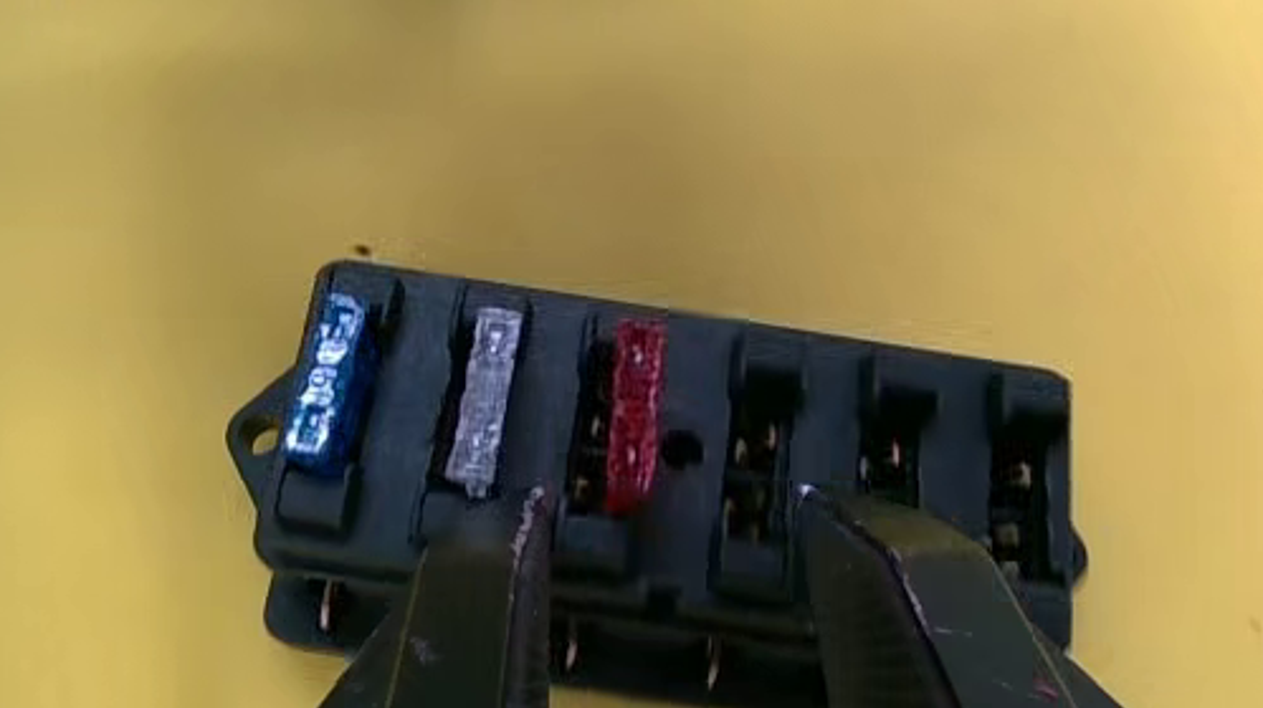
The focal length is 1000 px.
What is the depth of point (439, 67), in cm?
15.5
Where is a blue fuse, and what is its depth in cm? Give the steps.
Location: (342, 362)
Opposite edges: (310, 468), (356, 303)
Size in pixels = √((356 - 310)² + (468 - 303)²) = 171 px
Actual size ≈ 2.1 cm
Distance from the camera = focal length · actual size / size in pixels = 1000 · 2.1 / 171 = 12.3 cm
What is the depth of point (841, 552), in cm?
8.7
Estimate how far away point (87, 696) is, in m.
0.124
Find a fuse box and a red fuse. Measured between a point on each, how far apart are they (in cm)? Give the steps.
Fuse box: at (674, 428), depth ≈ 12.0 cm
Red fuse: at (641, 340), depth ≈ 11.7 cm
Gap across the image ≈ 1.1 cm
Depth gap = 12.0 - 11.7 = 0.3 cm
Total distance = √(gap across the image² + depth gap²) = √(1.1² + 0.3²) = 1.1 cm
